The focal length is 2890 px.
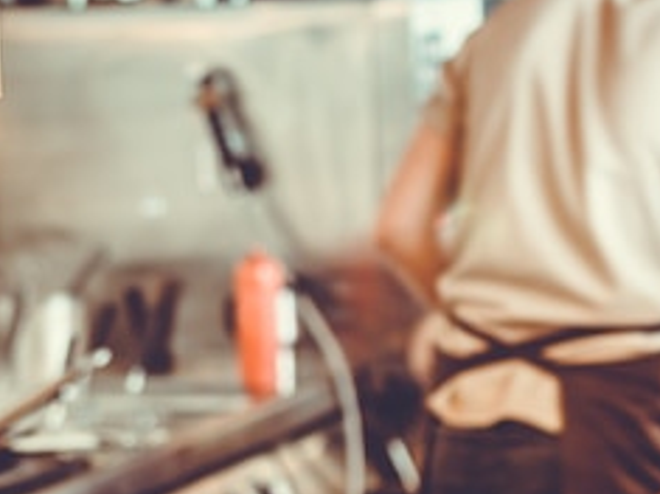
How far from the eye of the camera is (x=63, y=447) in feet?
15.0

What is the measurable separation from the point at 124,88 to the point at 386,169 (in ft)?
1.79

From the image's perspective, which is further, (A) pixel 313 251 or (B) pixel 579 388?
(A) pixel 313 251

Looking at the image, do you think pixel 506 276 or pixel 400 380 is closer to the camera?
pixel 506 276

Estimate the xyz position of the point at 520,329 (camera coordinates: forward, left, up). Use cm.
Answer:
(451, -30, -13)

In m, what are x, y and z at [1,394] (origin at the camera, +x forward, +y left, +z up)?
(5.03, 0.57, -0.26)

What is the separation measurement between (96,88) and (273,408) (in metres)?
0.94

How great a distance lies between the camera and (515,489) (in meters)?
4.53

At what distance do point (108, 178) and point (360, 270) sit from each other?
545 millimetres

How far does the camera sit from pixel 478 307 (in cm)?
453

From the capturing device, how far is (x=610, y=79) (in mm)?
4439

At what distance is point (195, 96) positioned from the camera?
5.67 m

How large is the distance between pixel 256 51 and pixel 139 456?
1321 millimetres

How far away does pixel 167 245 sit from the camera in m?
5.73

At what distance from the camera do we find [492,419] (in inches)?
178

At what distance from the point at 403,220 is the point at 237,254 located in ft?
3.28

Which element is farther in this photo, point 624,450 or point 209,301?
point 209,301

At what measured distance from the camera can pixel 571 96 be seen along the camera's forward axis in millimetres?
4496

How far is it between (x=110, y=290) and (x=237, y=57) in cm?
52

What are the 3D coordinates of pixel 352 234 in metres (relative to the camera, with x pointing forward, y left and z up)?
(5.64, -0.04, 0.02)

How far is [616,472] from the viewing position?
4.46 metres
